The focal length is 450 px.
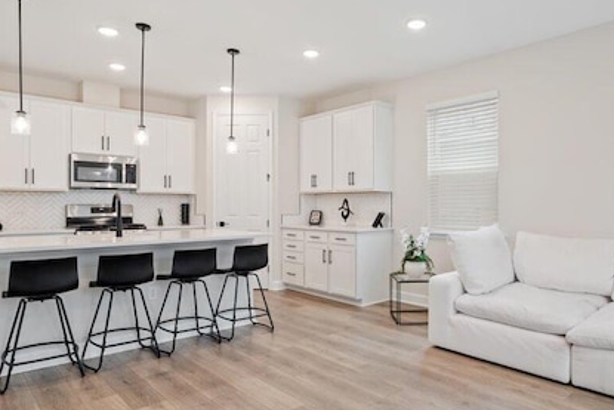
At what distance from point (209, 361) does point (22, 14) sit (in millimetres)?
3135

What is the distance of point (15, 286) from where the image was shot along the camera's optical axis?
323cm

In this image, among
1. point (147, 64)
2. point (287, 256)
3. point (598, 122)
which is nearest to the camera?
point (598, 122)

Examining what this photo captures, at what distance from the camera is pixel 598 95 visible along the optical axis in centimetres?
354

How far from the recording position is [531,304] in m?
3.11

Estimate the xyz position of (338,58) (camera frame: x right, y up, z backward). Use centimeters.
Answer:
(34, 156, -470)

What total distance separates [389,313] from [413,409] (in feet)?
7.58

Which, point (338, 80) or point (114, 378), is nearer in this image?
point (114, 378)

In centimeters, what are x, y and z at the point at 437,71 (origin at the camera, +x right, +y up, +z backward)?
(149, 152, -491)

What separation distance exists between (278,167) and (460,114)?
2.65 meters

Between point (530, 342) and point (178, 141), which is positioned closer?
point (530, 342)

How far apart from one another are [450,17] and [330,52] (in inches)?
53.9

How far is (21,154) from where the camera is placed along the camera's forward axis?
5420 millimetres

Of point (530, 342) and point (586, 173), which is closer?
point (530, 342)

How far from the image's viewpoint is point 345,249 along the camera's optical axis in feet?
17.5

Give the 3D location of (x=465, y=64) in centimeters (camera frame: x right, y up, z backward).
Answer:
(171, 152, -460)

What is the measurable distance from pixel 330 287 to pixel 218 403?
112 inches

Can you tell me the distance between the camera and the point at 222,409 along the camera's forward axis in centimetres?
279

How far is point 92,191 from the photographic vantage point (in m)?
6.10

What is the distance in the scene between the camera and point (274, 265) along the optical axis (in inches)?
251

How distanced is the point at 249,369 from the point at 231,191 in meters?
3.35

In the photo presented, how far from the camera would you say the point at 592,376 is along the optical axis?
268cm

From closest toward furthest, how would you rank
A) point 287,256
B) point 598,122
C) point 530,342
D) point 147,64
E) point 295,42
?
point 530,342, point 598,122, point 295,42, point 147,64, point 287,256
